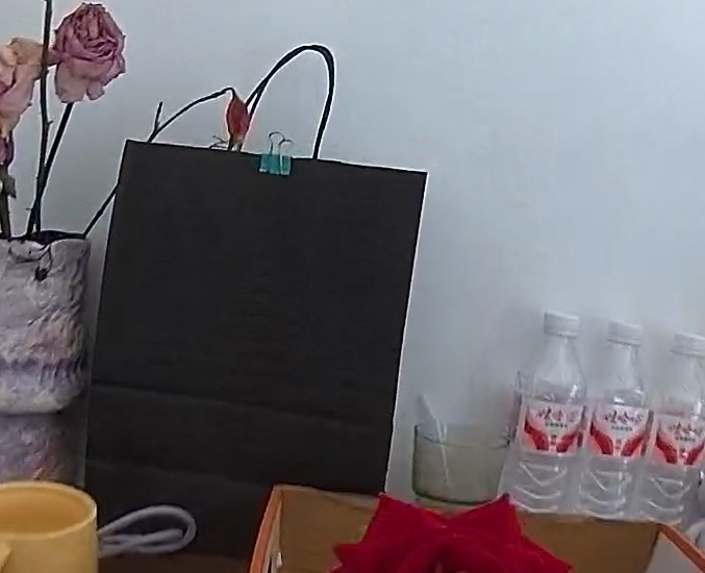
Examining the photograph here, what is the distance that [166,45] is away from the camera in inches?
27.77

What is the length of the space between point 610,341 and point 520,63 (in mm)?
270

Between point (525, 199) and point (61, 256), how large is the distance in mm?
410

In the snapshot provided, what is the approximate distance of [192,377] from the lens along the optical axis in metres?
0.612

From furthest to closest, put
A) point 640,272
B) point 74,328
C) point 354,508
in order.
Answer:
point 640,272, point 74,328, point 354,508

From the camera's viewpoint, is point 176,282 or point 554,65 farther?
point 554,65

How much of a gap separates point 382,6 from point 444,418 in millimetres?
390

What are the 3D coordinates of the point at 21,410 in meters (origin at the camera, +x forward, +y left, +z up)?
(0.616, 0.284, -0.096)

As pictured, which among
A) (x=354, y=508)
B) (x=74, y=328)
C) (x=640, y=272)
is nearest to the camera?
(x=354, y=508)

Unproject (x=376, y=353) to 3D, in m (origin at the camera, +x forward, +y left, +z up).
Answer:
(0.597, -0.018, -0.051)

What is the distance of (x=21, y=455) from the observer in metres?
0.630

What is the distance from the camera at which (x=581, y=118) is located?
0.692 m

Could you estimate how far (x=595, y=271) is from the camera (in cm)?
70.0

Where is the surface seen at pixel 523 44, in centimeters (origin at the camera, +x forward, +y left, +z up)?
(69.0, -15.2, 22.9)

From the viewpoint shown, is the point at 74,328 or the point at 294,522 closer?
the point at 294,522

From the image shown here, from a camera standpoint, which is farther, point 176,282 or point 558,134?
point 558,134

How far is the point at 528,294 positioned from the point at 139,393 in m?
0.356

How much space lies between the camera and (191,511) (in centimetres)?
61.1

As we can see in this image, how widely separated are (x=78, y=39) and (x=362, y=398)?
0.352m

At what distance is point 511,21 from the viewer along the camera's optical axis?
689 mm

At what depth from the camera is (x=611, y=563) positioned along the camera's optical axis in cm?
59.0

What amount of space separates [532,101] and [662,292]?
0.218m

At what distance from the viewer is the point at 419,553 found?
0.440 ft
